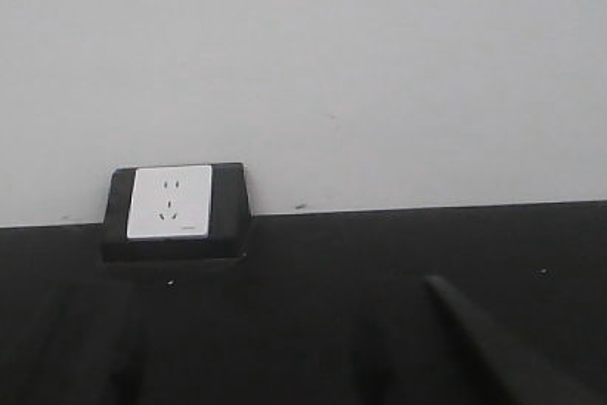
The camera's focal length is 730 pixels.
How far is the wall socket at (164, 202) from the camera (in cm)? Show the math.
Actual span ≈ 8.7 cm
Opposite edges: (130, 202), (210, 202)
Span in pixels = 210 - 130 = 80 px
Distance = focal length · actual span / span in pixels = 730 · 8.7 / 80 = 79.4 cm
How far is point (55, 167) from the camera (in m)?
0.834
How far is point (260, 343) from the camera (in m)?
0.611
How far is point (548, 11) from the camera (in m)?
0.710
